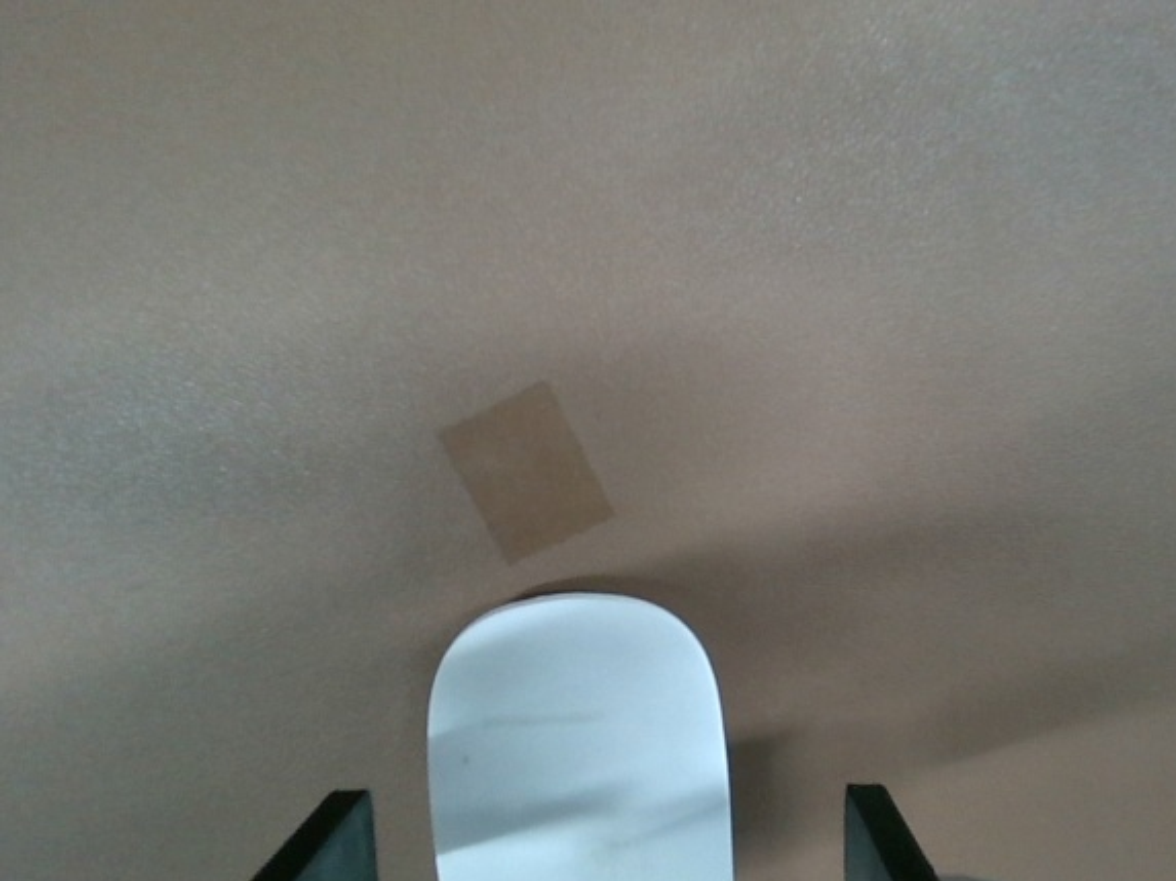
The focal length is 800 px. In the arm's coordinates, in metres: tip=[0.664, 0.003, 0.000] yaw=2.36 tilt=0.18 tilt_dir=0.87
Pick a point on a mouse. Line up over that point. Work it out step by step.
Mouse: at (583, 793)
Spot straight below the gripper: (613, 802)
Offset right in the image ≈ -0.005 m
Offset up in the image ≈ 0.008 m
Image right, in the arm's axes = (cos(yaw), sin(yaw)) = (cos(2.36), sin(2.36)) = (-0.710, 0.704)
Image up, in the arm's axes = (-sin(yaw), cos(yaw)) = (-0.704, -0.710)
Move = offset right × image right + offset up × image up = -0.005 × (-0.710, 0.704) + 0.008 × (-0.704, -0.710) = (-0.002, -0.009) m
Target = tip + move = (0.664, 0.003) + (-0.002, -0.009) = (0.662, -0.006) m
Distance to move = √((-0.002)² + (-0.009)²) = 0.009 m
Lined up already (within 0.02 m)? 0.009 < 0.02, so yes
